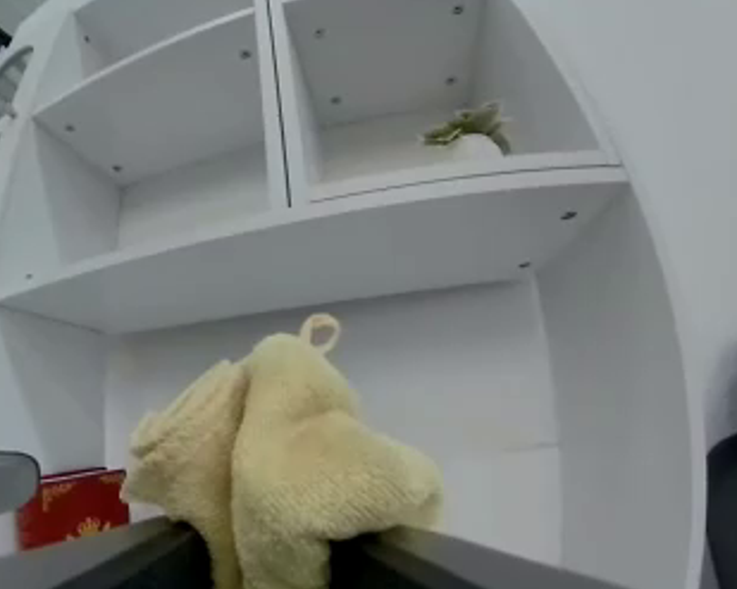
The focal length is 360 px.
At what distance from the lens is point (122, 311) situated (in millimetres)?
417

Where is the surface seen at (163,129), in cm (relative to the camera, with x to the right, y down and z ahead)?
(-32.6, -29.0, 51.8)

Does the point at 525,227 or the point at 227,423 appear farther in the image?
the point at 525,227

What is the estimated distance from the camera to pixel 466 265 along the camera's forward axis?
445mm

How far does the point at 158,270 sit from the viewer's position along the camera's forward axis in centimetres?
32.7

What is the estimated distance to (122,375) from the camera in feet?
1.63

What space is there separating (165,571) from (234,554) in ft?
0.08

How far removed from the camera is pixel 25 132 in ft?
1.22

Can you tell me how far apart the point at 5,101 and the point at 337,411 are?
31.68 inches

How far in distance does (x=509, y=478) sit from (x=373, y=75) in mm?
600

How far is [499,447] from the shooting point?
45.8 cm

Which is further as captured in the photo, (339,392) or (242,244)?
(242,244)

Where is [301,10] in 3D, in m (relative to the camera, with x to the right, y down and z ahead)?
(-0.063, -0.359, 0.396)

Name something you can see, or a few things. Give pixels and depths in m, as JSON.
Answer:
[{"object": "bunched yellow cloth", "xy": [280, 475], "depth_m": 0.081}, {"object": "small plant", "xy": [468, 129], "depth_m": 0.334}, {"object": "red book", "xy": [60, 511], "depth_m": 0.278}]

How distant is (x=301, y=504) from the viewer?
7.6 cm

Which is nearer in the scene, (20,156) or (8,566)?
(8,566)

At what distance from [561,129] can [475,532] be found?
47.9 centimetres

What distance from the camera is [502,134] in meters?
0.34
